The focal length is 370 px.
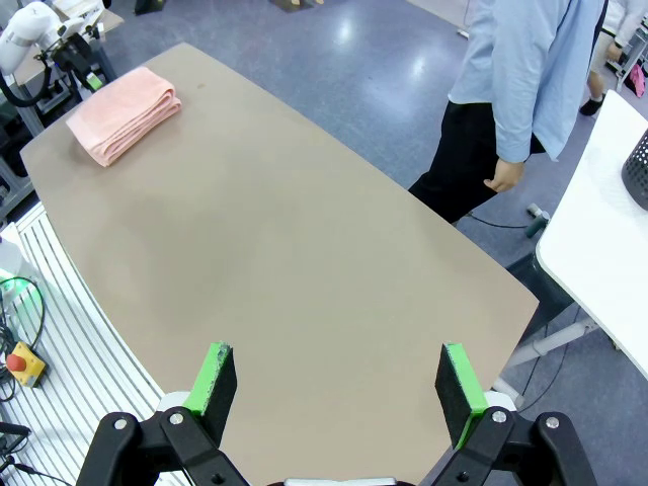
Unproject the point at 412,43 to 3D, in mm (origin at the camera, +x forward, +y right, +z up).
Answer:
(2512, 684, 1622)

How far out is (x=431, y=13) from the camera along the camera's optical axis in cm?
283.4

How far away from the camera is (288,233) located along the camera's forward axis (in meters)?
0.670

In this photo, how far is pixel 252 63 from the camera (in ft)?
7.288

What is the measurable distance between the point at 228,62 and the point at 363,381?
2.341 m

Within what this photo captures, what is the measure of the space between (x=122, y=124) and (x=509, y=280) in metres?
0.897

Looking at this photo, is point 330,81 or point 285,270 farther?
point 330,81

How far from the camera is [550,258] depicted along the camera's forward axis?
703 mm

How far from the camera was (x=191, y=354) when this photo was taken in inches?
21.90

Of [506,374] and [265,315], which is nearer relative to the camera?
[265,315]

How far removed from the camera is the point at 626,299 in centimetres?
67.0

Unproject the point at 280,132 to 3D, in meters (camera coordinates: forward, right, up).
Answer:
(0.786, -0.099, 0.262)

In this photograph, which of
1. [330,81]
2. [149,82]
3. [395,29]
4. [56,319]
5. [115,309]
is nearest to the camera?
[115,309]

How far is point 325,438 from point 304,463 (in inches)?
2.01

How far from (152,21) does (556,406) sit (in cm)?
388.7

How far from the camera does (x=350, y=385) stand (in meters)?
0.554

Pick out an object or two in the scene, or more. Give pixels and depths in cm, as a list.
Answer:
- emergency-stop button (20, 360): 56.4 cm

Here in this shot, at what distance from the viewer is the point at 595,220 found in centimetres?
76.6
